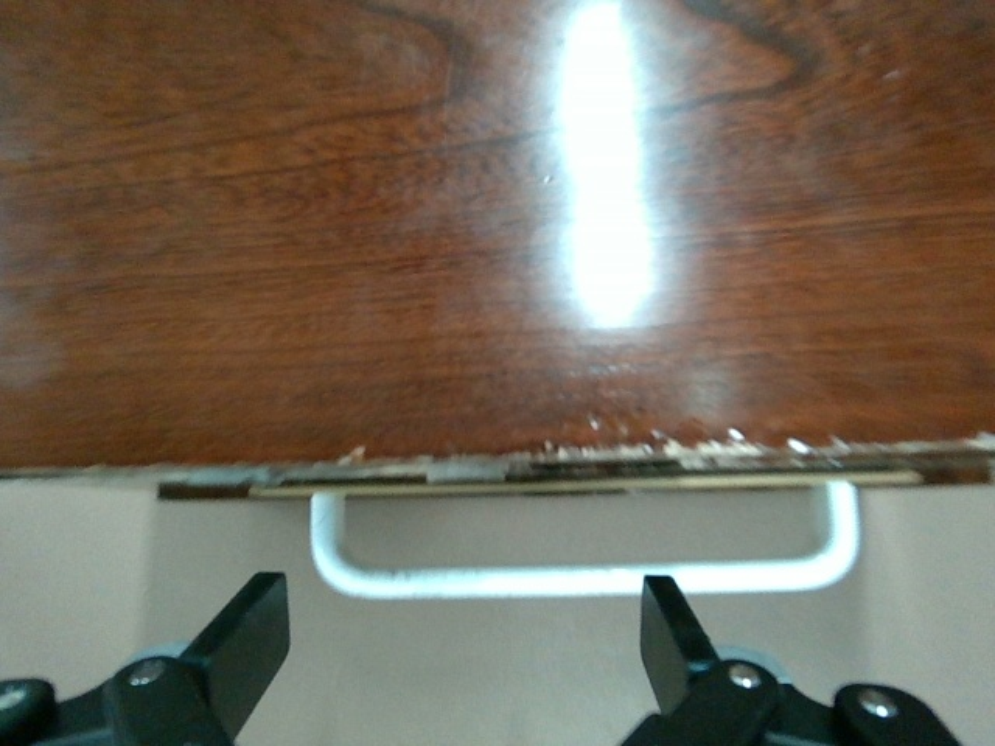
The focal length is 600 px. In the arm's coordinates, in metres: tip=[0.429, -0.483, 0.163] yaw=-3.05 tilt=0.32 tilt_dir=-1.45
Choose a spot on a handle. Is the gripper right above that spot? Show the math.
Handle: at (813, 571)
Spot straight below the gripper: (489, 566)
Gap right in the image ≈ 0.177 m
Gap up in the image ≈ -0.006 m
Image right, in the arm's axes = (cos(yaw), sin(yaw)) = (cos(-3.05), sin(-3.05)) = (-0.996, -0.091)
Image up, in the arm's axes = (-sin(yaw), cos(yaw)) = (0.091, -0.996)
Move = gap right * image right + gap up * image up = 0.177 * (-0.996, -0.091) + (-0.006) * (0.091, -0.996) = (-0.177, -0.010) m
New position = tip + move = (0.429, -0.483) + (-0.177, -0.010) = (0.252, -0.493) m
Distance to move = sqrt((-0.177)^2 + (-0.010)^2) = 0.177 m
Lined up (within 0.02 m)? 0.177 >= 0.02, so no
